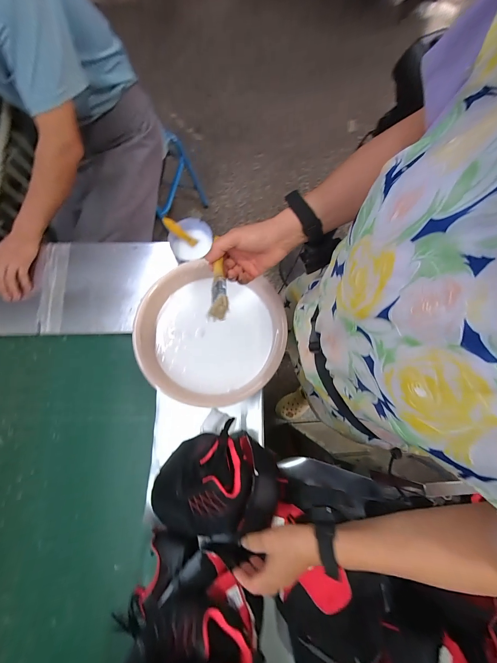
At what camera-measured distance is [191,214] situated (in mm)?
1612

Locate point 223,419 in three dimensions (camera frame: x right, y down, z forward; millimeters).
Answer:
(-58, 207, 653)

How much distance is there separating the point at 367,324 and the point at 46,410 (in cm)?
76.9

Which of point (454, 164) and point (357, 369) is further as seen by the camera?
point (357, 369)

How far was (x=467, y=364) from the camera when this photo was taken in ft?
0.629

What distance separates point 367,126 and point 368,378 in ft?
6.997

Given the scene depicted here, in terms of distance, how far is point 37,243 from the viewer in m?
0.707

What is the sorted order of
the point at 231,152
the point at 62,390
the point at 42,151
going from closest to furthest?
the point at 42,151, the point at 62,390, the point at 231,152

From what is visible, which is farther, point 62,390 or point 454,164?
point 62,390

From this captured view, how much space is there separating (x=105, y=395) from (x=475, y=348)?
754 millimetres

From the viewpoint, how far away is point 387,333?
0.784 feet

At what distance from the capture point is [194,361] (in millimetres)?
615

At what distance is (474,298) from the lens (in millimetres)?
187

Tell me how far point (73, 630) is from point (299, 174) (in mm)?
2043

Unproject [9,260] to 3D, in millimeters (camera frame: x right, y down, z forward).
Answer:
(-589, -175, 685)

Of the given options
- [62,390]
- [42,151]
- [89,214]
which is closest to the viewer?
[42,151]

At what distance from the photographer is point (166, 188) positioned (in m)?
1.521

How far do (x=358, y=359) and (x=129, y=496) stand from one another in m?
0.670

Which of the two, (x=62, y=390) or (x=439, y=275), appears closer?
(x=439, y=275)

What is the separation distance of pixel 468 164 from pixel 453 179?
0.011 m

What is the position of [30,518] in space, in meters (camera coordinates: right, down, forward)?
(-0.501, 0.429, 0.637)

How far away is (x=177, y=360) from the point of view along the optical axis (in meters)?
0.612

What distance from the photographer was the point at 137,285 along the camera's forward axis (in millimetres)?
709
